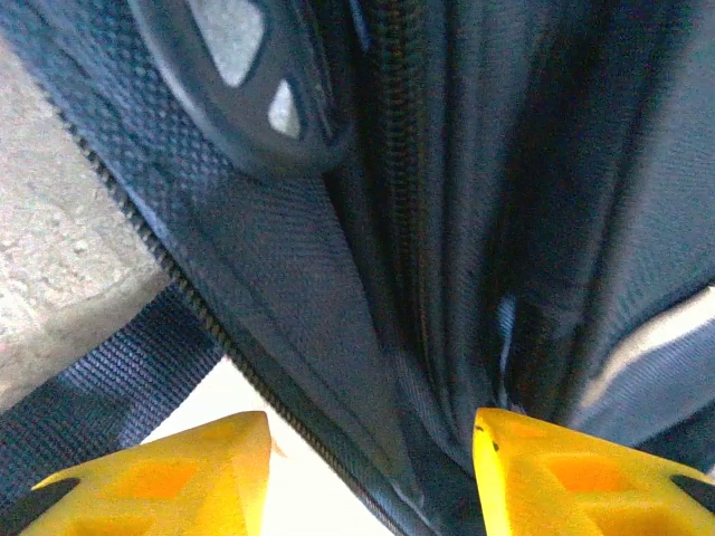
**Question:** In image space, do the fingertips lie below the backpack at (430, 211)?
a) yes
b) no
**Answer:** a

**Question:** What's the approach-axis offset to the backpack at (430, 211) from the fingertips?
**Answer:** 1.3cm

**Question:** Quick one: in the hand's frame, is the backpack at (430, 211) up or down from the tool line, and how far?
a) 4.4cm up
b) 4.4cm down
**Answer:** a

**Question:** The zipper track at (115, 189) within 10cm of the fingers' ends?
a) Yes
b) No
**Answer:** a

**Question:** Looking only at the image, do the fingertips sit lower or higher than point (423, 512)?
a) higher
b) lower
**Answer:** a

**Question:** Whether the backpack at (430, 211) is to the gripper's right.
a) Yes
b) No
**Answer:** a

